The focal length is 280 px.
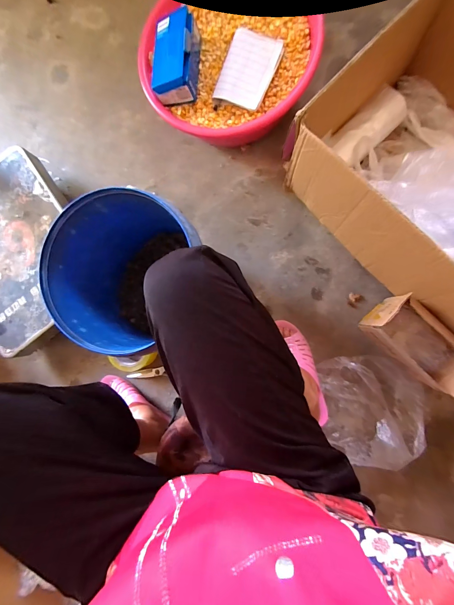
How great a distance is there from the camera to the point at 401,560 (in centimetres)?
15.4

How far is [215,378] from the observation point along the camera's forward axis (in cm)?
29.7

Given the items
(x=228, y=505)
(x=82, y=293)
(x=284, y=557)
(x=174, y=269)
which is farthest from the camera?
(x=82, y=293)

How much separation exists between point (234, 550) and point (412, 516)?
24.28 inches

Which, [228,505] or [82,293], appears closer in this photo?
[228,505]

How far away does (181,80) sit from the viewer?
0.522 m

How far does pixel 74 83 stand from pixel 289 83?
60.0cm

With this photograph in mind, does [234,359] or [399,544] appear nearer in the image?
[399,544]

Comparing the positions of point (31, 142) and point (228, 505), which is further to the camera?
point (31, 142)

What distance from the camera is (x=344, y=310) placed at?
2.026ft

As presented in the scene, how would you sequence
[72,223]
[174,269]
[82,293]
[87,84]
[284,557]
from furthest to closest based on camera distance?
1. [87,84]
2. [82,293]
3. [72,223]
4. [174,269]
5. [284,557]

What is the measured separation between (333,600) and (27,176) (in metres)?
0.849

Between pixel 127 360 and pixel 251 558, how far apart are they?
0.544m

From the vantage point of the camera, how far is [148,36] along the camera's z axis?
561 mm

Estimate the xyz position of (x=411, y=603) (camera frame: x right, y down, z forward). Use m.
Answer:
(0.093, 0.151, 0.140)

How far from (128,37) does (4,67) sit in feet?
1.222

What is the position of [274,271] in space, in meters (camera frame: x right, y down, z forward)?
(0.111, -0.073, 0.648)

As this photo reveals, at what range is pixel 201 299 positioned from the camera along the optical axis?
28.1 cm

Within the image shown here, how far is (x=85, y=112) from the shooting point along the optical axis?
2.476ft

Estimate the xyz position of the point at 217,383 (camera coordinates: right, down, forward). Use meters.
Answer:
(-0.010, 0.086, 0.297)

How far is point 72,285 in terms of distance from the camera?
51.3 cm

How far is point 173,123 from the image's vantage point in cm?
56.4

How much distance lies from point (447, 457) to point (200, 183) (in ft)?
2.678
